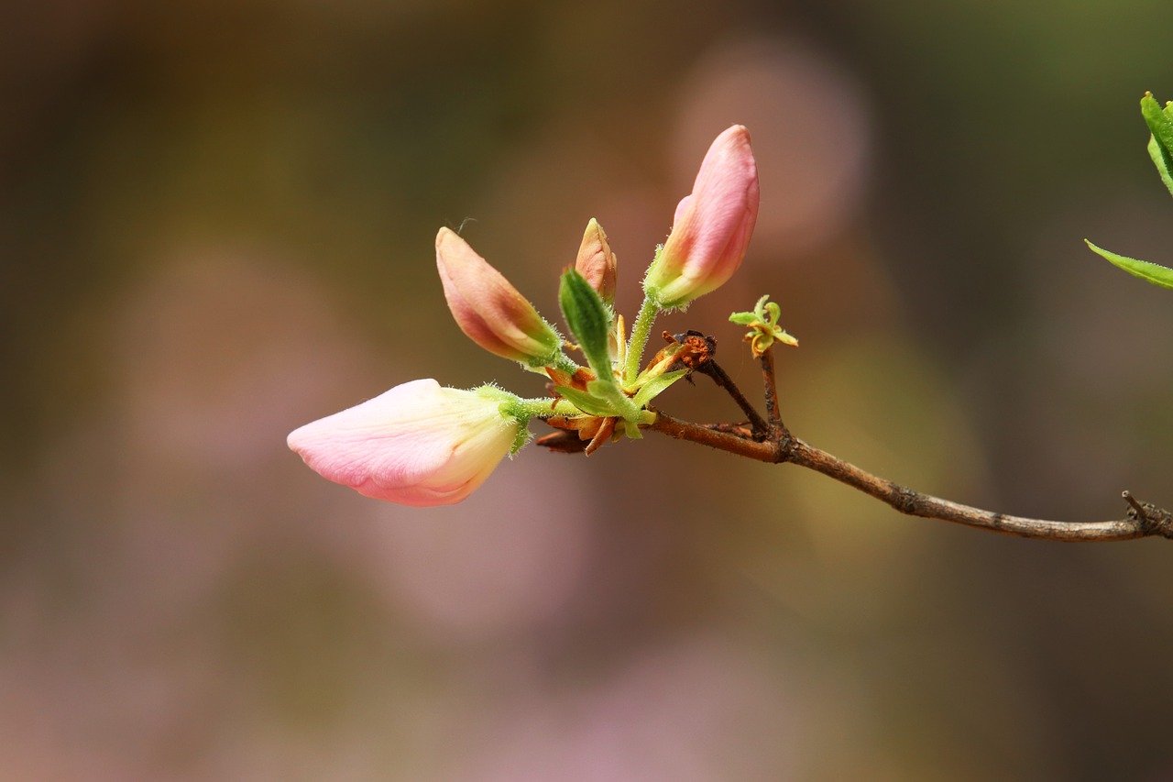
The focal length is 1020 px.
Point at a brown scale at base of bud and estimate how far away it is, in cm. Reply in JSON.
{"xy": [578, 434], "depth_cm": 11.2}
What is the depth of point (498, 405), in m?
0.111
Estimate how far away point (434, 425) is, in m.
0.109
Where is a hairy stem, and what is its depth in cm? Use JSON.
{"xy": [640, 338], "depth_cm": 10.7}
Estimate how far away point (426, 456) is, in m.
0.106
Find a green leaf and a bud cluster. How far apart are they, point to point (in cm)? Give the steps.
Green leaf: pixel (587, 322), depth: about 9.7 cm
Bud cluster: pixel (510, 326), depth: about 10.5 cm
Gap across the image: about 0.8 cm
Depth gap = 10.5 - 9.7 = 0.8 cm
Straight-line distance = sqrt(gap across the image^2 + depth gap^2) = sqrt(0.8^2 + 0.8^2) = 1.1 cm
